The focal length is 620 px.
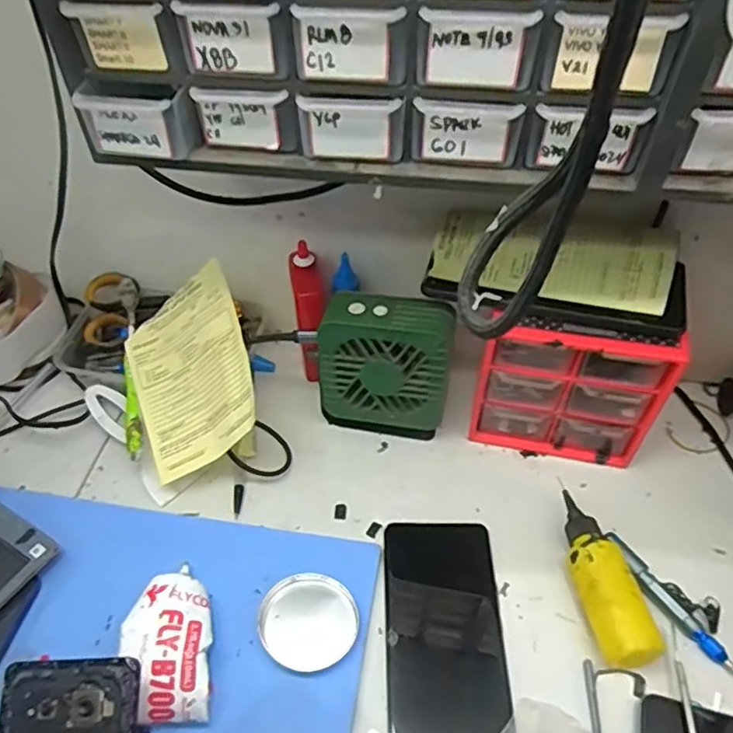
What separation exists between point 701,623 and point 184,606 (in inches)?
13.14

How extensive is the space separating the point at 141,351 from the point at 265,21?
0.29 meters

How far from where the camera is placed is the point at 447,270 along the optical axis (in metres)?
0.45

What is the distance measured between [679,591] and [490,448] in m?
0.16

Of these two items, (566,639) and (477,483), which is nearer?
(566,639)

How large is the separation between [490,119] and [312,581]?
29.1 centimetres

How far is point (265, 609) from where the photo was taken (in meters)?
0.39

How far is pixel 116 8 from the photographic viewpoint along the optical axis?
1.008ft

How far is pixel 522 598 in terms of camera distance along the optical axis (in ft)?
1.37

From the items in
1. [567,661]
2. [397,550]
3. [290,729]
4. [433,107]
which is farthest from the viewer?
[397,550]

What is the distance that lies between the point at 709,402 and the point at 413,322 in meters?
0.28

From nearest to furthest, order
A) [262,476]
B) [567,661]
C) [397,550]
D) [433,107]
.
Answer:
[433,107] → [567,661] → [397,550] → [262,476]

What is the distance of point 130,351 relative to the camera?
1.683 ft

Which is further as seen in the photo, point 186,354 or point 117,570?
point 186,354

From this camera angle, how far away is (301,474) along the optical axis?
1.591 ft

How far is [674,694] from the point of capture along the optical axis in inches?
14.32

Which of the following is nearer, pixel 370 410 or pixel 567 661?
pixel 567 661

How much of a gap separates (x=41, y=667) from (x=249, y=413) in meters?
0.20

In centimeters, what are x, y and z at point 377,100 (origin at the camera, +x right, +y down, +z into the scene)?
(0.4, -12.4, 31.5)

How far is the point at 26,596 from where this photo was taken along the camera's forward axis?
1.294 feet

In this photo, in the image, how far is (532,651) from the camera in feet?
1.29

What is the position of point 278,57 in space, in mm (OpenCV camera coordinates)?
(-42, -142, 310)

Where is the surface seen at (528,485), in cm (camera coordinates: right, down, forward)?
(12.4, 9.3, 47.8)
